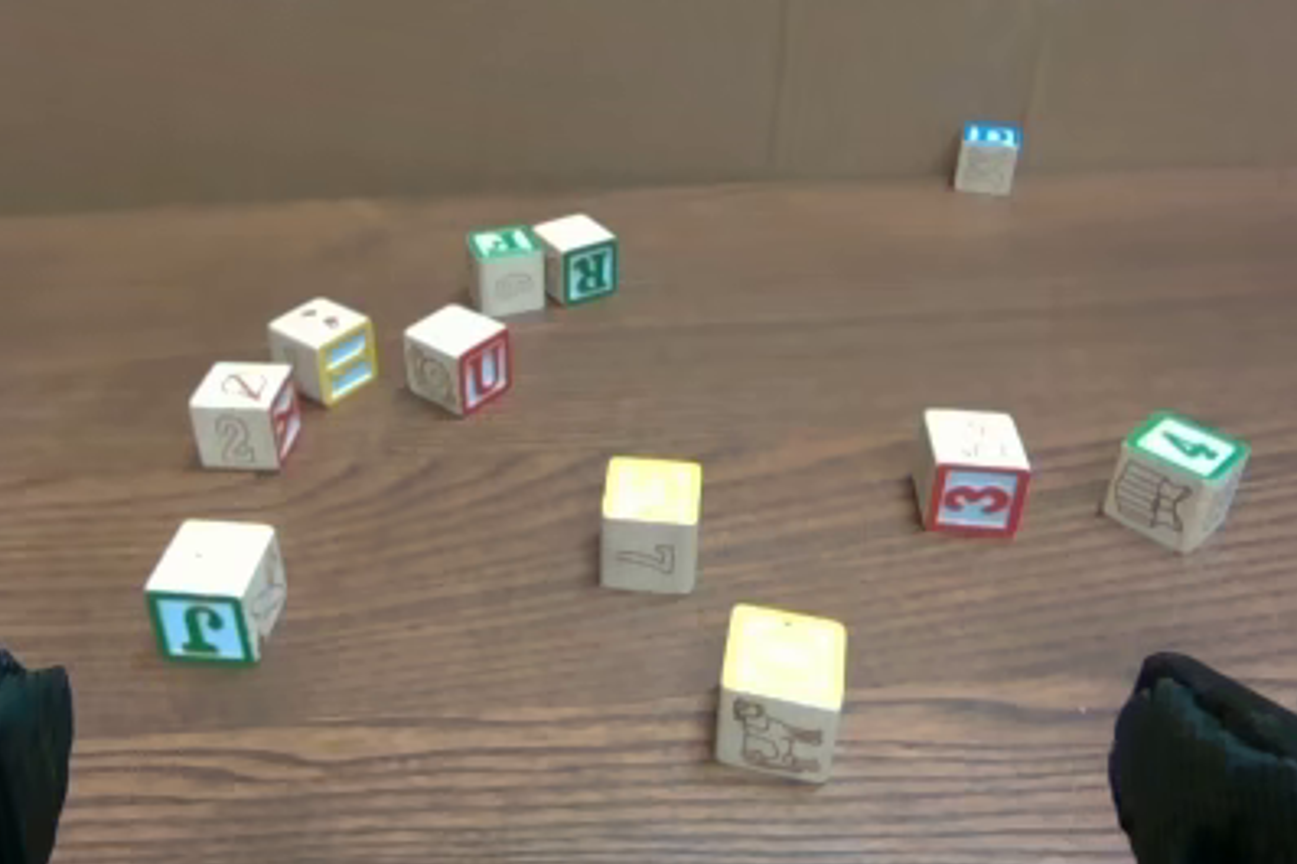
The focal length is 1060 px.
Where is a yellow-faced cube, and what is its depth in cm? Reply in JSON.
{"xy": [783, 663], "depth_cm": 27.4}
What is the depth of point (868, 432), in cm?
41.1
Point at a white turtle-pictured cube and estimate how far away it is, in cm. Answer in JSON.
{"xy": [216, 581], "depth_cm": 30.4}
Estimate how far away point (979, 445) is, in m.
0.352
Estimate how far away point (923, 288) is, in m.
0.511
